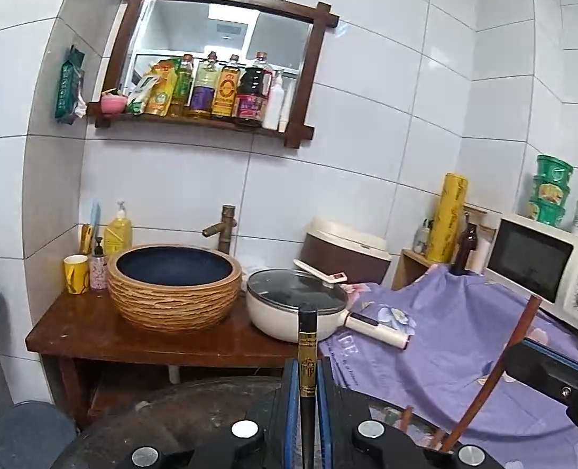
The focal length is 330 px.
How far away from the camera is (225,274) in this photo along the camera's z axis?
0.94 metres

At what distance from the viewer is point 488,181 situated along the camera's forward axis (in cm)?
112.4

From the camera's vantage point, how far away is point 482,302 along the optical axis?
879 millimetres

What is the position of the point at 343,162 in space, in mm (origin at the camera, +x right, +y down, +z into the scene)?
(203, -276, 1197)

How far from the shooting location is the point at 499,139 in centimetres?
107.1

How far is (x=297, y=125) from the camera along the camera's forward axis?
42.23 inches

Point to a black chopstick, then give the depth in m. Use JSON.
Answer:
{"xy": [306, 350], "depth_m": 0.112}

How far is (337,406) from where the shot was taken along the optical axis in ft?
0.27

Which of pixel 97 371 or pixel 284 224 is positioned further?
pixel 284 224

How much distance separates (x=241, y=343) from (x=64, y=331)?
0.48 metres

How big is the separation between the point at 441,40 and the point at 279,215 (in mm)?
1080

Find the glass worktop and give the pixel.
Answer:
[125,429]

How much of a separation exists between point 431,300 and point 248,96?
900 mm

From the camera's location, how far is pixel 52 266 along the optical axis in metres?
0.78

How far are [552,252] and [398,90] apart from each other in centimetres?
83.7

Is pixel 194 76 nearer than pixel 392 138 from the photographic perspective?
Yes

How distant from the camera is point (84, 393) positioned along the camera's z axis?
702mm

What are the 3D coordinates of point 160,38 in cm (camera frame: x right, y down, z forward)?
(-45.4, -70.8, 93.0)

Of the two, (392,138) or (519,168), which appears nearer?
(519,168)
